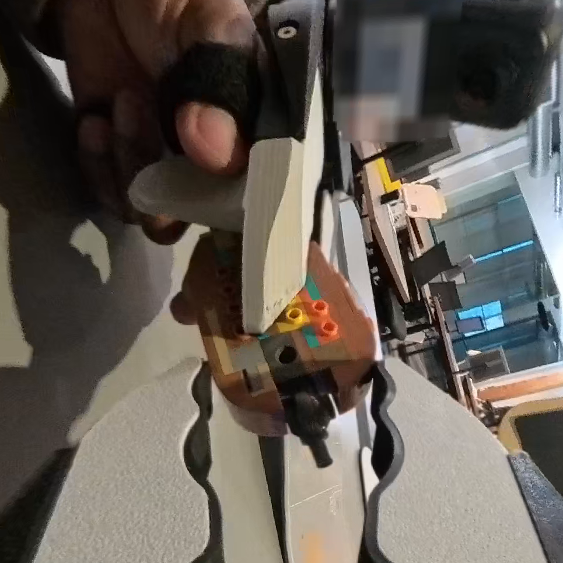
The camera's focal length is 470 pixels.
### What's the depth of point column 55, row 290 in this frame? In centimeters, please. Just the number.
19.1

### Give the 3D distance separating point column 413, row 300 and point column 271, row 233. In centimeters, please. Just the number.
395.9

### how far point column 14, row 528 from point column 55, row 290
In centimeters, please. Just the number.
13.4

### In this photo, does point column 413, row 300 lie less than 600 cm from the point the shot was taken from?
Yes

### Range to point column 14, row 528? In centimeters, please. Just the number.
6.9

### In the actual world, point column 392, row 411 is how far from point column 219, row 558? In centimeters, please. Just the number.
5.1

